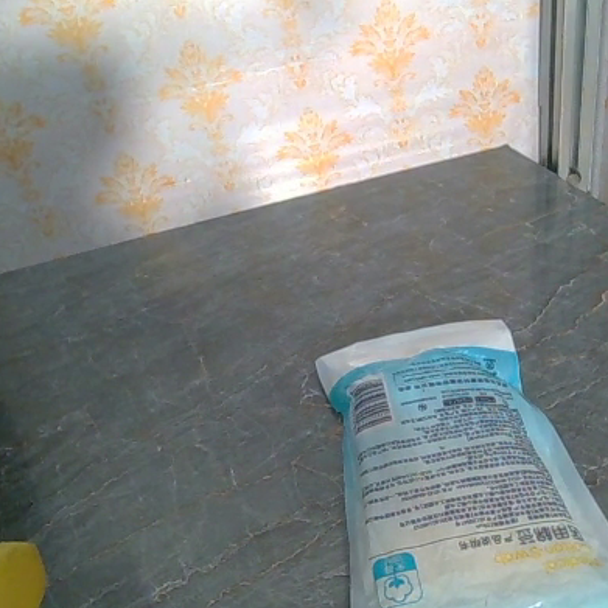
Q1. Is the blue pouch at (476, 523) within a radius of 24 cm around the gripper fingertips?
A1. yes

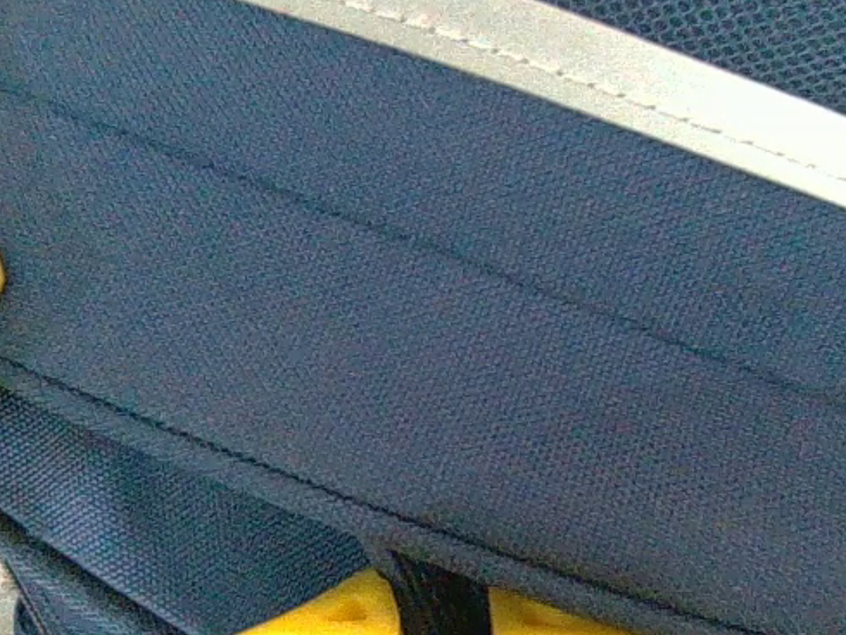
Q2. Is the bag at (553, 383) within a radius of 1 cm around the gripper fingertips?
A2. no

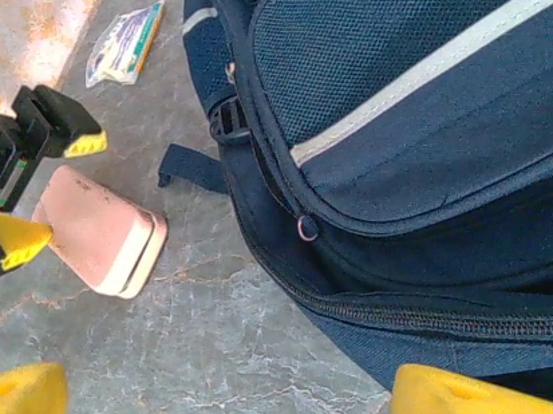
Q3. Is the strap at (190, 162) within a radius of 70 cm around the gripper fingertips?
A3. yes

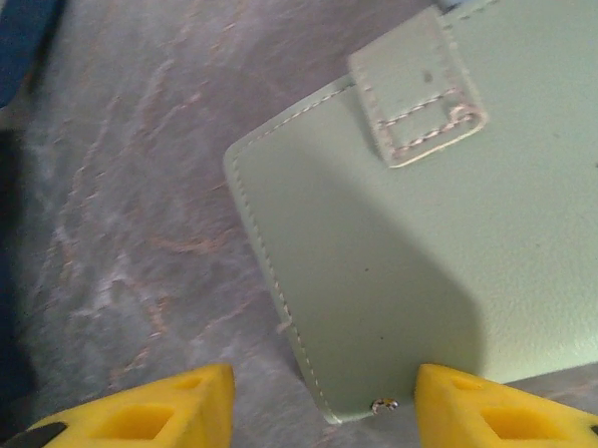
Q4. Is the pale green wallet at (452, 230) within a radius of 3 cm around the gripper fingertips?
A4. no

